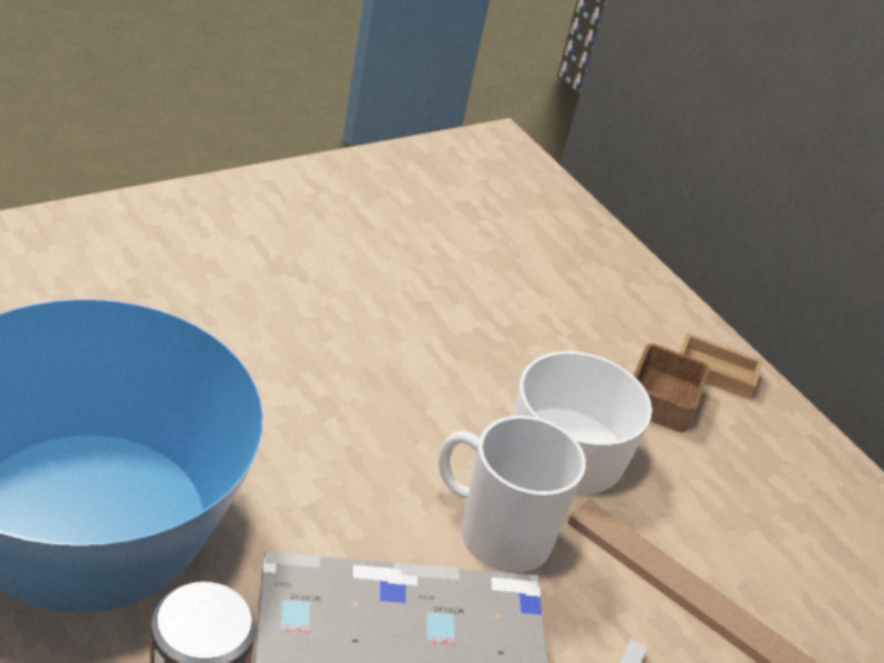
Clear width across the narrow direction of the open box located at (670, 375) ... 0.057m
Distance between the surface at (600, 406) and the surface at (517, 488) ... 0.235m
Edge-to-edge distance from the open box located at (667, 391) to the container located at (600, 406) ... 0.031m
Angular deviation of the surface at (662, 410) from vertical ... 0°
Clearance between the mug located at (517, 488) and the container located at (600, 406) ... 0.026m
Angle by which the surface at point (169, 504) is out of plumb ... 90°
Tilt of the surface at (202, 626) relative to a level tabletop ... 0°
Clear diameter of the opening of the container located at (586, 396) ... 0.113m
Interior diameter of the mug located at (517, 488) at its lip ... 0.081m
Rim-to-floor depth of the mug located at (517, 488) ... 0.093m
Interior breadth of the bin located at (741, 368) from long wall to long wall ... 0.036m
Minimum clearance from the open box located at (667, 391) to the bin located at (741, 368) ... 0.008m
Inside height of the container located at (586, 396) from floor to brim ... 0.066m
